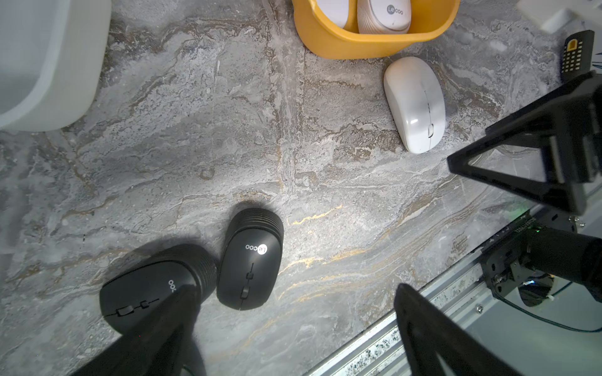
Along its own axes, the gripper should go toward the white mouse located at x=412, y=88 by 13 cm right and 7 cm up.
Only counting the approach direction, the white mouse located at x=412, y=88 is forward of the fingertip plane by 19 cm.
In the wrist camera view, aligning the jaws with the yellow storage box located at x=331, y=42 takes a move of 3 cm right and 11 cm up.
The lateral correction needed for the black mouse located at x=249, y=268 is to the left.
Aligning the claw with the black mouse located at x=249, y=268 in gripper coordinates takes 5 cm left and 7 cm down.
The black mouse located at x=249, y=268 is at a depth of 20 cm.
